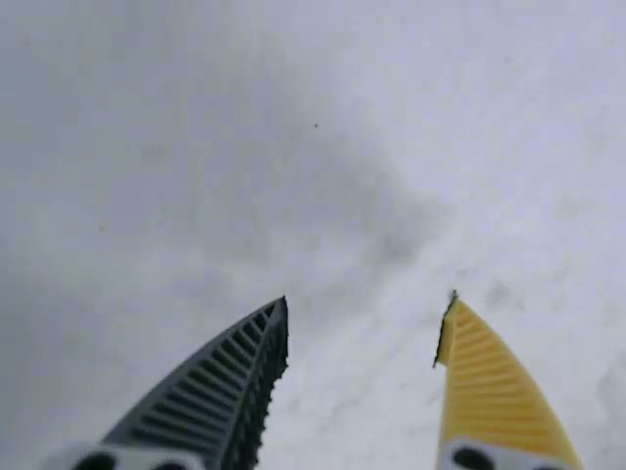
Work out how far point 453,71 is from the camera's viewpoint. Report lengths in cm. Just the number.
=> 13.5
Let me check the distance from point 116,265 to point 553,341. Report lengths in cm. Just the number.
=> 14.0
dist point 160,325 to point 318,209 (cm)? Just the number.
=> 5.9
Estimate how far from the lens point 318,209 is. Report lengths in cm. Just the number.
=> 13.5
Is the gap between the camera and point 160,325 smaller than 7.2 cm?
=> no
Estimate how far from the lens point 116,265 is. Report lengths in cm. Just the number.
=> 13.1
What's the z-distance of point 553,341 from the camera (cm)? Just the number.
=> 14.5
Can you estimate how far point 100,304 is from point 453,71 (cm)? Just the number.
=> 12.7
